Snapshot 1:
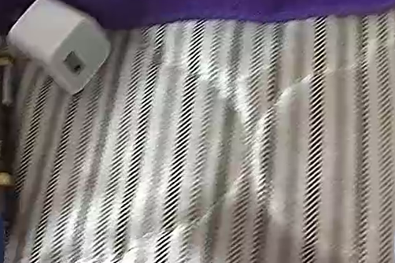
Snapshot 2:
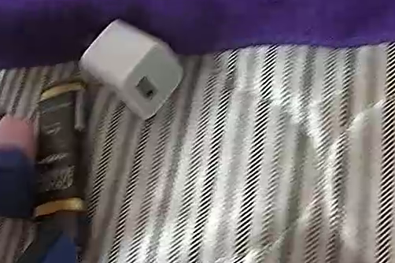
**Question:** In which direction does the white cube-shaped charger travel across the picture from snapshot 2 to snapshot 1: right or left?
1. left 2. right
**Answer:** 1

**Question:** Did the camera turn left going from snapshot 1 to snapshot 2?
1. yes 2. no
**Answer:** 1

